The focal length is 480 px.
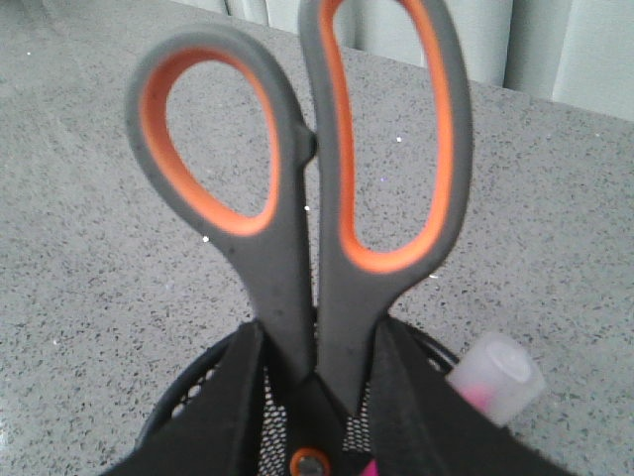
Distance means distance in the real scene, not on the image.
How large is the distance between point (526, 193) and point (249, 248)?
0.25 meters

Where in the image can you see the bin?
[175, 405]

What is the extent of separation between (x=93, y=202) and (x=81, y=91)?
0.19 metres

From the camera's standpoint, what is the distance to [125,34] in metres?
0.58

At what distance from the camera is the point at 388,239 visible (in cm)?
28.8

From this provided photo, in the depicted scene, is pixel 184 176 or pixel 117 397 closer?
pixel 184 176

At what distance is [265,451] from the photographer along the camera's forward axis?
96 mm

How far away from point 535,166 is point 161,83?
11.08 inches

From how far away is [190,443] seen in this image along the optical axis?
68 millimetres

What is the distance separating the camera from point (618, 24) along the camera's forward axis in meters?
0.32

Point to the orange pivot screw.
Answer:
(309, 462)

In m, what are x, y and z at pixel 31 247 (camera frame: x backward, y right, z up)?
(-0.319, -0.189, -0.013)

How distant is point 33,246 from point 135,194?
0.235 feet

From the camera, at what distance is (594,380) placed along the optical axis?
8.35 inches

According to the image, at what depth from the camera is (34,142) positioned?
419 millimetres

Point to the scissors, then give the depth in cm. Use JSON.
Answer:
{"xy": [298, 258], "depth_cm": 9.9}

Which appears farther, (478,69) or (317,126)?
(478,69)

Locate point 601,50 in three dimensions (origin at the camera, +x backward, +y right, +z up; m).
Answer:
(-0.333, 0.191, 0.121)

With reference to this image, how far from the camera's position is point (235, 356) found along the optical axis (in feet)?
0.31

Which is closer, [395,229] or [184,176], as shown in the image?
[184,176]
